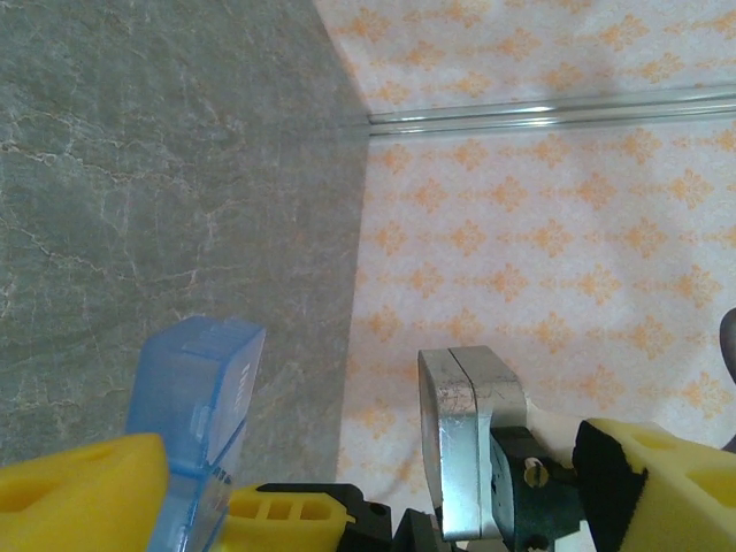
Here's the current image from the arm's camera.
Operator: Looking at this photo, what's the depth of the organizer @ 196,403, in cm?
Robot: Somewhere near 10.1 centimetres.
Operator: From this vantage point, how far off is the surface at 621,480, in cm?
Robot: Its depth is about 7.8 centimetres.
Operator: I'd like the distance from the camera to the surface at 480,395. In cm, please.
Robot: Close to 10.9 centimetres.
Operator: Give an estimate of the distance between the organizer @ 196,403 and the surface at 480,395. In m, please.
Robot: approx 0.066 metres
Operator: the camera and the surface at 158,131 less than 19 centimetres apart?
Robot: Nope.
